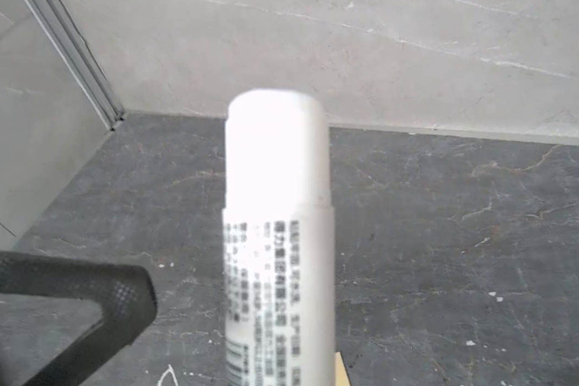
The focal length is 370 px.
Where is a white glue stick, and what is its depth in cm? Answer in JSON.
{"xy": [277, 133], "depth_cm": 6.8}
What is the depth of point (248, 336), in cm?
6.6
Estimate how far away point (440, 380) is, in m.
0.313
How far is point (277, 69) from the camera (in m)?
0.540
